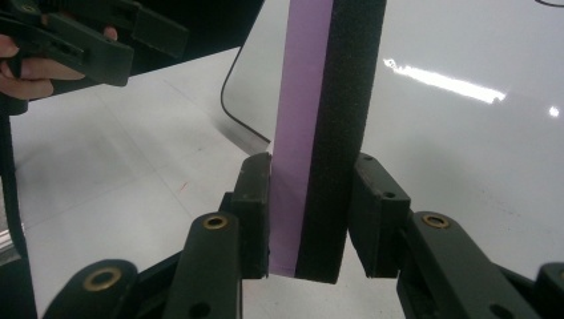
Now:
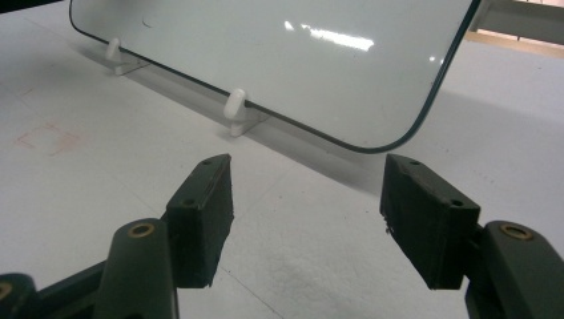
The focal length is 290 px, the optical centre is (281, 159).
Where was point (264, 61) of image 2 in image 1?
[521, 239]
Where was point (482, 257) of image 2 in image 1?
on the gripper
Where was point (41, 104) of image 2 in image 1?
[199, 209]
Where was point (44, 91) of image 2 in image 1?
[198, 188]
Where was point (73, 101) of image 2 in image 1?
hidden
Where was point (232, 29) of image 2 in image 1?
[461, 178]
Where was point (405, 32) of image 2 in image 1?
out of view
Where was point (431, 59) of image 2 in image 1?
out of view
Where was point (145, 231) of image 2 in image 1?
on the gripper
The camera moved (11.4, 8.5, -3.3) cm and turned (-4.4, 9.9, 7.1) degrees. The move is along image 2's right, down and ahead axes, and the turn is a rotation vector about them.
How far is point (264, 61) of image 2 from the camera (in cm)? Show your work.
In image 1: (521, 239)
Lens distortion: small
Corrected for the turn = (521, 239) rotated by (4.4, -9.9, -7.1) degrees = (450, 184)
Shift in x = 450 − 264 = 186 px
Pixels from centre = 450 − 281 = 169 px
Depth = (focal length × move right − pixels from centre × move ahead) ÷ shift = (290 × 11.4 − 169 × (-3.3)) ÷ 186 = (3306 − (-557.7)) ÷ 186 = 3863.7 ÷ 186 = 20.8 cm
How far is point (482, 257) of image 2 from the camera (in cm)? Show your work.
In image 1: it moves with the camera, so can't triangulate
Depth by eye ≈ 6.6 cm
